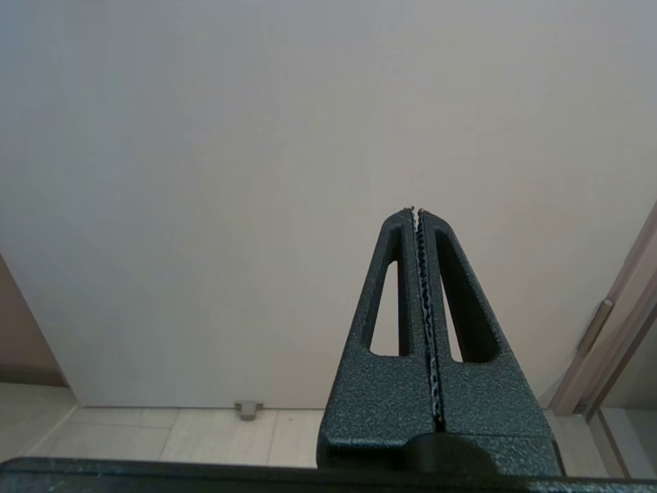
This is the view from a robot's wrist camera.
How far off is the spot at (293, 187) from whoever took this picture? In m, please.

About 0.584 meters

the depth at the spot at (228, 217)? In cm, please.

About 62.3 centimeters

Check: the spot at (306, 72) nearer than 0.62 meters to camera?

Yes

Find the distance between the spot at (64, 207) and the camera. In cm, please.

About 63.3 centimeters

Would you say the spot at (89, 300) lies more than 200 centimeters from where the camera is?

No

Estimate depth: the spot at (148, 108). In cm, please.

About 53.8 centimeters

